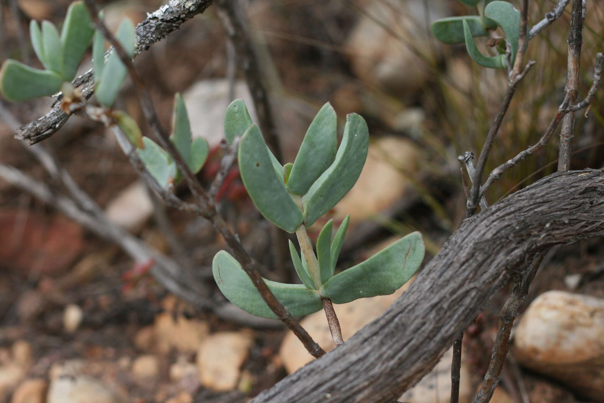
To fit around the thin twig at pixel x=471, y=174, the fingers should spread 0.4cm.
The object referred to as the thick fleshy leaf at pixel x=338, y=171 is roughly 3.3cm long.
Measured along its longest side, the plant stem at pixel x=318, y=284 is about 4.4cm.
The direct distance between the thick fleshy leaf at pixel x=338, y=171 and the thin twig at pixel x=471, y=174 works out to 4.9cm.
